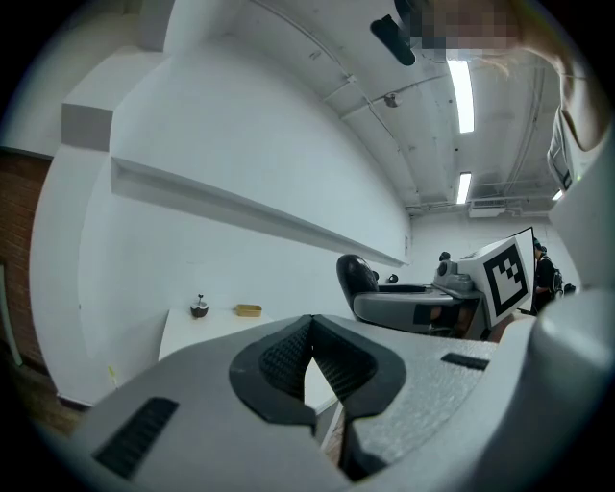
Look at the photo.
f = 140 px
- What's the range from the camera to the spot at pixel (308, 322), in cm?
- around 9.6 centimeters
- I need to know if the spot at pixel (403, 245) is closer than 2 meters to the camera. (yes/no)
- no
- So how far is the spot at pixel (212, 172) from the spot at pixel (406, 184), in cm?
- around 376.7 centimeters
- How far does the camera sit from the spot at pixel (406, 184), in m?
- around 2.933 meters
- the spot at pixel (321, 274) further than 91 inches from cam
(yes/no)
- no
